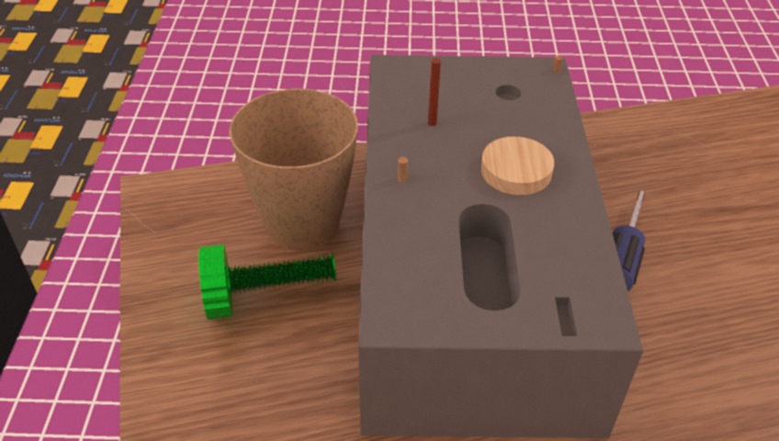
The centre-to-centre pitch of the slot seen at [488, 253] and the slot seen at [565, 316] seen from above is 2 in.
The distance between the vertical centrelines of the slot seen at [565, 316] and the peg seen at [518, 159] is 4 in.
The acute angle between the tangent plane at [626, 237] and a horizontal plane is 8°.
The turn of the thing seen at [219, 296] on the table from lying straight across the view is 10°.
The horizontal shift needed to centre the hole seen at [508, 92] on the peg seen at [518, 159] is 3 in.
